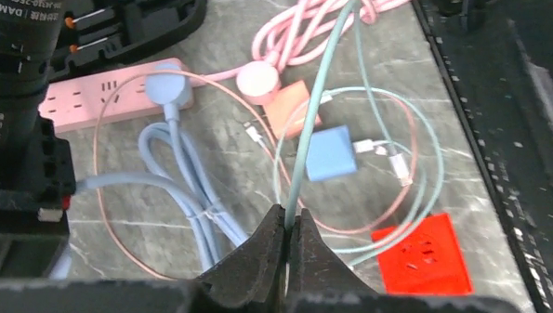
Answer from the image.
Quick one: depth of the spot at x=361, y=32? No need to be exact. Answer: 37 centimeters
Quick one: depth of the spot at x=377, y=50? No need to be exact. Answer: 37 centimeters
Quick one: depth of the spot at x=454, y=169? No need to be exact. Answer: 34 centimeters
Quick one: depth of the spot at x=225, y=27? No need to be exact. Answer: 41 centimeters
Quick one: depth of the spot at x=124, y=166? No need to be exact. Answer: 42 centimeters
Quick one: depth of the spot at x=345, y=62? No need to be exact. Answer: 37 centimeters
